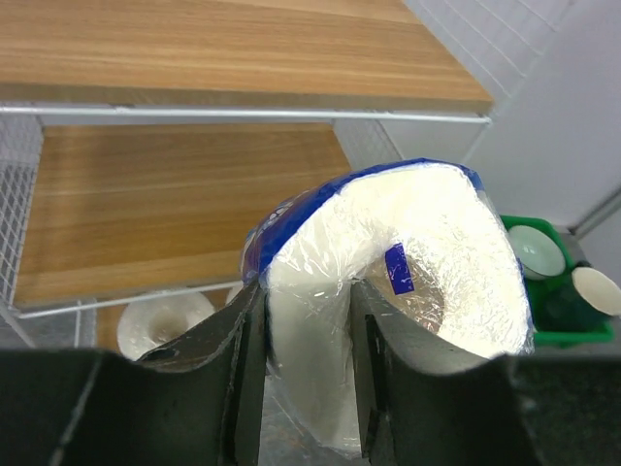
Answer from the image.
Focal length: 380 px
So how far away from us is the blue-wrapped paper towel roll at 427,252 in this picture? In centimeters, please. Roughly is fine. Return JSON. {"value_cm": 14}
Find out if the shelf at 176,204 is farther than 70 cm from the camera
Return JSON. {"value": false}
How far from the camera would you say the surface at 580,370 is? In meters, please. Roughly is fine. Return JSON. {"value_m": 0.03}
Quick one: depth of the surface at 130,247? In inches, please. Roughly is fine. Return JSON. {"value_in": 12}
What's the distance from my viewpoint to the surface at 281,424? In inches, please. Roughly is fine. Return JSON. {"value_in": 19}
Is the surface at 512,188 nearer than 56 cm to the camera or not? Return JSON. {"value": false}
